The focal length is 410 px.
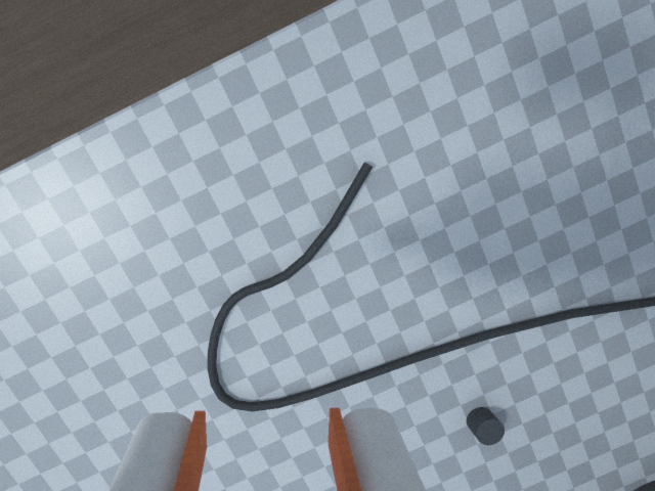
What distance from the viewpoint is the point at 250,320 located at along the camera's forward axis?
0.759 ft

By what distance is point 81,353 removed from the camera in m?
0.220

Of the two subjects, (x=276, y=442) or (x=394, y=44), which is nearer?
(x=394, y=44)

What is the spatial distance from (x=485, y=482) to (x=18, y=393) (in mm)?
295

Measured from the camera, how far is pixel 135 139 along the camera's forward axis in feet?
0.663

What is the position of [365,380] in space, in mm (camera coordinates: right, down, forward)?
(22, 80, 244)

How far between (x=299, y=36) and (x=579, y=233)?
192mm

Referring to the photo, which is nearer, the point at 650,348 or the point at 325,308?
the point at 325,308

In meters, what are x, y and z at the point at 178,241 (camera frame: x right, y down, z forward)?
(-0.082, -0.002, 0.216)

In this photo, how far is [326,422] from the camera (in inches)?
9.93

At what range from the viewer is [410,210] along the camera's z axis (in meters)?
0.232

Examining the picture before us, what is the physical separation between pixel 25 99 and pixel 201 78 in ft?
3.096

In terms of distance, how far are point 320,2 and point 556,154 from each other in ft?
2.822

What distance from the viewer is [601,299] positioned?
262 millimetres

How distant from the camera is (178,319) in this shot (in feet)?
0.738

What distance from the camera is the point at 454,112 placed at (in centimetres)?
22.5

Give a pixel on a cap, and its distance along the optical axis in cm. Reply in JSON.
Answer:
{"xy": [485, 426], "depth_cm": 25.3}

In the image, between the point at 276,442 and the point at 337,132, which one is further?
the point at 276,442
